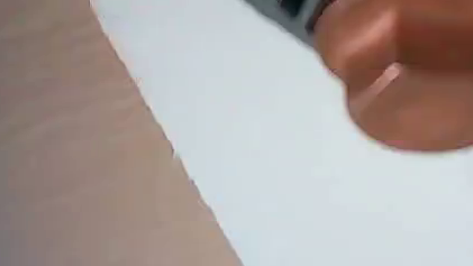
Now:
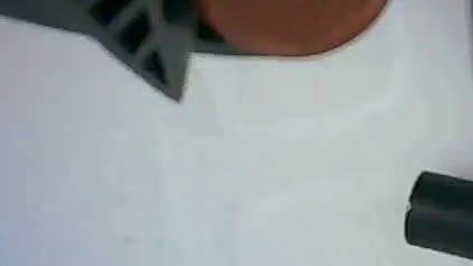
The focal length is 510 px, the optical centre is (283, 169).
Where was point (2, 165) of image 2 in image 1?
out of view
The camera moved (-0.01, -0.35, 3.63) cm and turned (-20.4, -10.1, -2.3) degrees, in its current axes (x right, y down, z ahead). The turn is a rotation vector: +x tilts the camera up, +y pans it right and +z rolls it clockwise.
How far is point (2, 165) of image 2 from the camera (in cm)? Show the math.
Match in image 1: out of view, so can't triangulate
Estimated depth ≈ 22.0 cm
